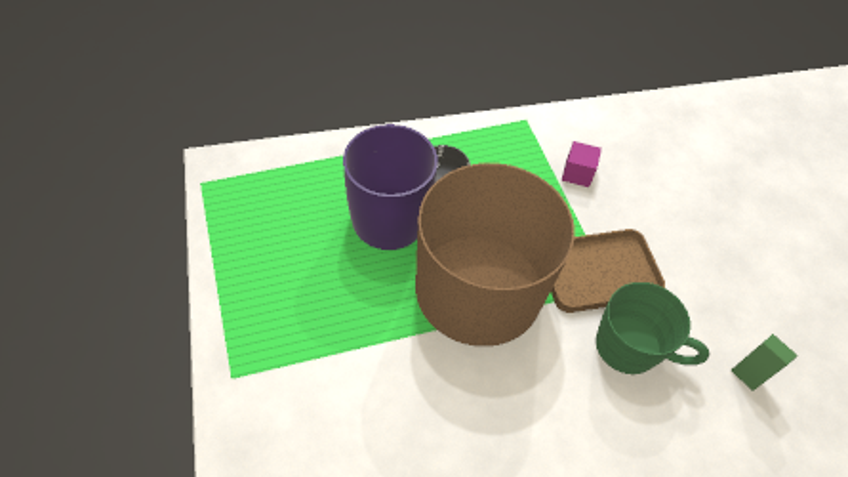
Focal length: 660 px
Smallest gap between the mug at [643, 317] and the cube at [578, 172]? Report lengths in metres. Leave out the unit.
0.181

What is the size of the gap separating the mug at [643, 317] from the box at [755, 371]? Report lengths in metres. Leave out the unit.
0.042

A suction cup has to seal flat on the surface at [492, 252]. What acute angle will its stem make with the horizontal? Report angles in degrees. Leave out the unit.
90

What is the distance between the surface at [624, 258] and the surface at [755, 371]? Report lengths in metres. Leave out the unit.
0.186

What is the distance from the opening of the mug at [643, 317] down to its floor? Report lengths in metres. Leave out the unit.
0.065

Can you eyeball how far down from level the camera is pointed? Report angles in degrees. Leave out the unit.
55

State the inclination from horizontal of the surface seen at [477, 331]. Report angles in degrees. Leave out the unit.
88

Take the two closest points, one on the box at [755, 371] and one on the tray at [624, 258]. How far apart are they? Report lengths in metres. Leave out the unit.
0.108

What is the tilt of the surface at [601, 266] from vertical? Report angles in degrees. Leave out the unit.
90

